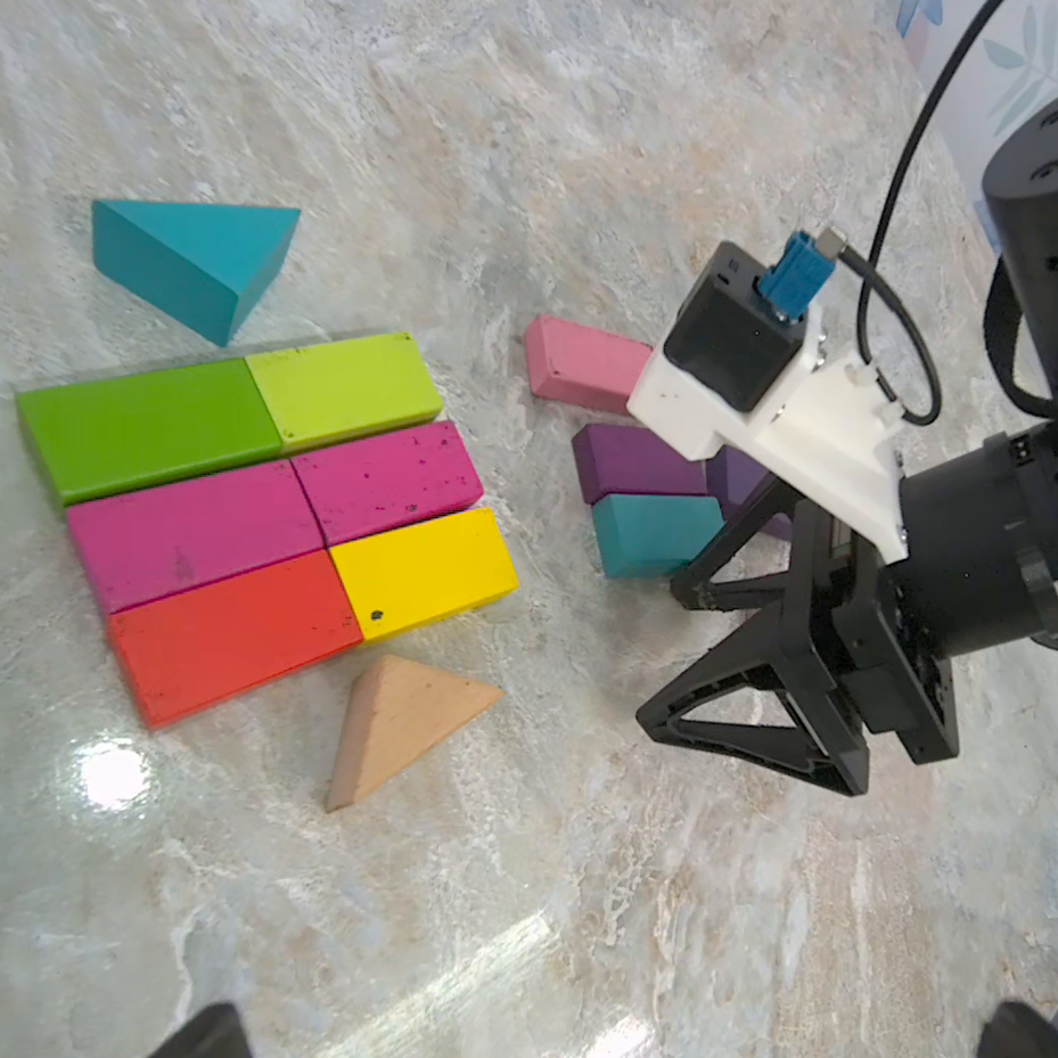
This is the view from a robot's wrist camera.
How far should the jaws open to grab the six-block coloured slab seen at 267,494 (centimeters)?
2.9

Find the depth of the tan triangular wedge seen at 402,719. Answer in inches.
8.7

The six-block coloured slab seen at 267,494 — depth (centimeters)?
23.0

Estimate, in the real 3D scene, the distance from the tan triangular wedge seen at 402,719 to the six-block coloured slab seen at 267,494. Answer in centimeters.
7.6

